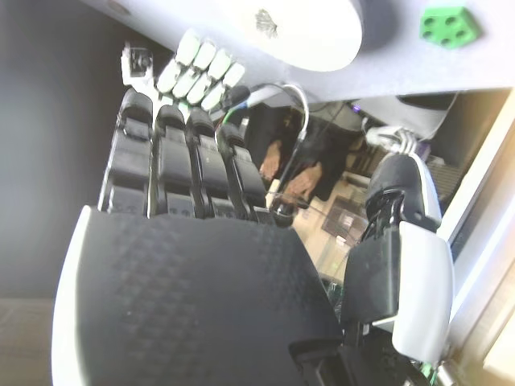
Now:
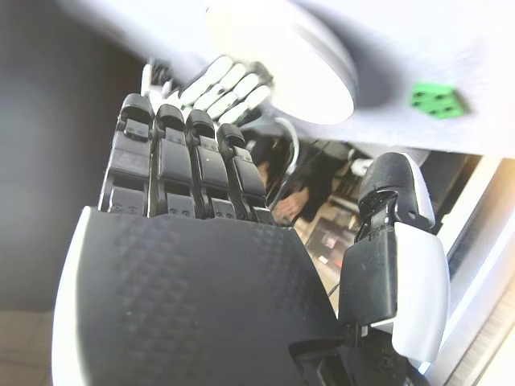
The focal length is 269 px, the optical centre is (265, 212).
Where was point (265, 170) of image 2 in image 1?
[278, 149]
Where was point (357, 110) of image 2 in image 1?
[364, 53]
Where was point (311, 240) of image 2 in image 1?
[327, 219]
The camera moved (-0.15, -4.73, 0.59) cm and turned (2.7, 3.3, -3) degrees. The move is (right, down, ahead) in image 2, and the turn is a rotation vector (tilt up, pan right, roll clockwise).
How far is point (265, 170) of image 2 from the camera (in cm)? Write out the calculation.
Same point in image 1: (278, 149)
Lens distortion: small
Without the rotation = (278, 149) rotated by (-2.7, -3.3, 3) degrees = (265, 163)
Parallax in y = 163 - 170 = -7 px, too small to triangulate
Depth by eye ≈ 148.6 cm
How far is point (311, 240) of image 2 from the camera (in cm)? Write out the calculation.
Same point in image 1: (327, 219)
Lens distortion: small
Without the rotation = (327, 219) rotated by (-2.7, -3.3, 3) degrees = (310, 234)
Parallax in y = 234 - 240 = -6 px, too small to triangulate
Depth by eye ≈ 263.9 cm
